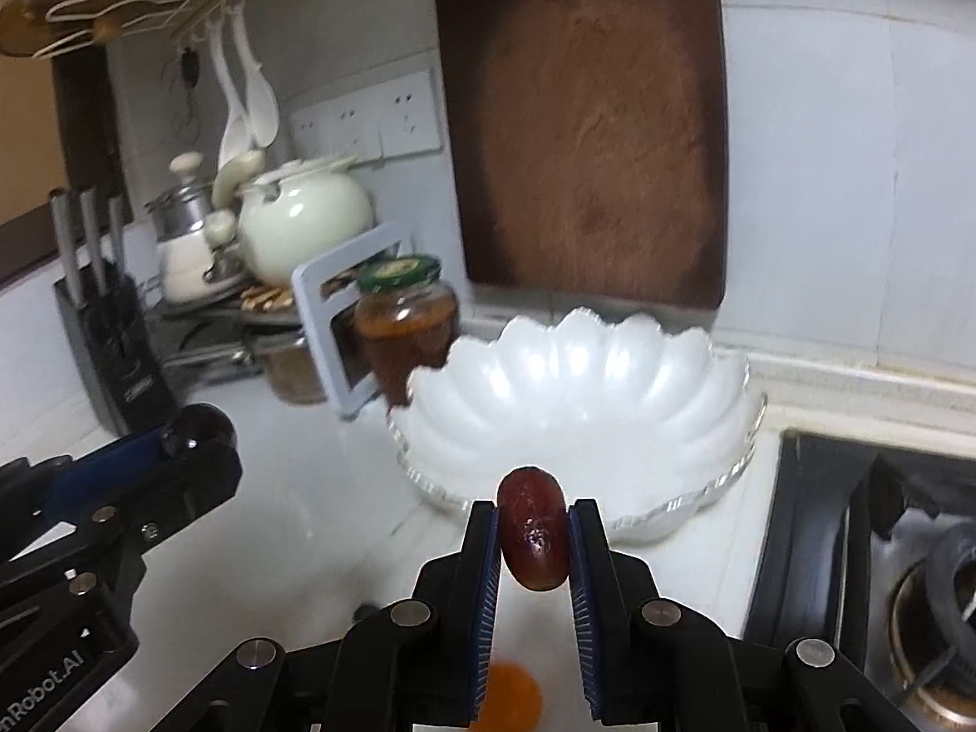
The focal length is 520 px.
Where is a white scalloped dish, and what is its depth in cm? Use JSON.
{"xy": [643, 422], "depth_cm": 44.5}
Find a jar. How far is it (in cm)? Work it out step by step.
Pixel: (407, 313)
Endpoints: (362, 343), (458, 310)
Size in the image = sqrt((458 - 362)^2 + (343 - 310)^2) = 102 px
Physical size: about 9.4 cm
Distance from the camera = focal length * physical size / size in the image = 520 * 9.4 / 102 = 47.9 cm
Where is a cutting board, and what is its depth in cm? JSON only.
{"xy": [578, 32], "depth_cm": 35.8}
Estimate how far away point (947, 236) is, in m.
0.314
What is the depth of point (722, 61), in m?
0.320
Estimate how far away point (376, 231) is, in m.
0.514
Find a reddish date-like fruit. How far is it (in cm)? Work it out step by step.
Pixel: (532, 504)
Endpoints: (528, 466), (538, 591)
Size in the image = sqrt((538 - 528)^2 + (591 - 466)^2) = 125 px
Physical size: about 3.0 cm
Distance from the camera = focal length * physical size / size in the image = 520 * 3.0 / 125 = 12.5 cm
